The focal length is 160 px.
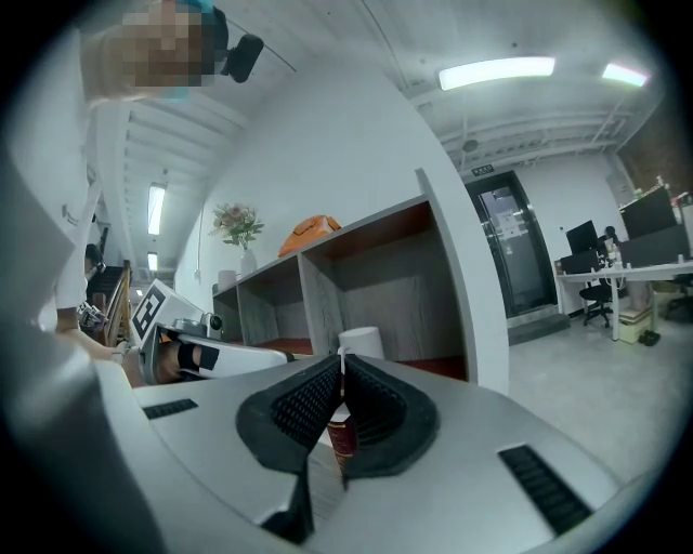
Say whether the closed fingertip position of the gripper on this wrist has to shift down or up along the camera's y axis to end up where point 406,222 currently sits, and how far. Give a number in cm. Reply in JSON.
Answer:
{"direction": "up", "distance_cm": 14.3}

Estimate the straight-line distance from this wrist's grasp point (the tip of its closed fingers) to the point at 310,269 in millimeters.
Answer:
244

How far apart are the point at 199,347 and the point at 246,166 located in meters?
1.208

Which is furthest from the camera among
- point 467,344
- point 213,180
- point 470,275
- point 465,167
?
point 465,167

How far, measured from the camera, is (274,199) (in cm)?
62.7

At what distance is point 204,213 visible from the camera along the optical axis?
1.396 meters

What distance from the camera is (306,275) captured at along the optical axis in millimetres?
323

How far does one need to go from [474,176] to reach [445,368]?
3148 mm

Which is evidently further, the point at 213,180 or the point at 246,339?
the point at 213,180

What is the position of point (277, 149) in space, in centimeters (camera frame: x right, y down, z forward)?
(-34.0, -62.1, 66.7)

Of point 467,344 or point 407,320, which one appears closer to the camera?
point 467,344

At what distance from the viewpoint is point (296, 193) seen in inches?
21.76

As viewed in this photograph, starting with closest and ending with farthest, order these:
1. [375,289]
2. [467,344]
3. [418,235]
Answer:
[467,344] → [418,235] → [375,289]

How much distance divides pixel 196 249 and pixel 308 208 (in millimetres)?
1844

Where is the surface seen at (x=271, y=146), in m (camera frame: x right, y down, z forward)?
(-0.407, -0.695, 0.713)

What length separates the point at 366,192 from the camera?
40.5 centimetres

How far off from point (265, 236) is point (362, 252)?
0.454m

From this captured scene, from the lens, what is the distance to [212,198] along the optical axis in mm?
1247

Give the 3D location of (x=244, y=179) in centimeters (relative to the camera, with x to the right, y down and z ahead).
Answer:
(-63.9, -59.7, 84.7)

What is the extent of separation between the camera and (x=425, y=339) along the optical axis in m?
0.311

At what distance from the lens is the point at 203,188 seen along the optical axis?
1.615 metres

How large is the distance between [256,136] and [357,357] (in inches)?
56.32

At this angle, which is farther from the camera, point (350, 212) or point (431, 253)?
point (350, 212)

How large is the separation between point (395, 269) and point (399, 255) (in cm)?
3.2

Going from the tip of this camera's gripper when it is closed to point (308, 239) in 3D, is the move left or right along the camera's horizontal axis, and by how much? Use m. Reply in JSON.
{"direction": "left", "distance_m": 0.077}

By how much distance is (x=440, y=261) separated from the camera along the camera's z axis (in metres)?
0.303

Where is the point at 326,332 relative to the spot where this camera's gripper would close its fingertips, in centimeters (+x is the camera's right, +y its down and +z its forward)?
(-3.3, 6.9, 21.9)
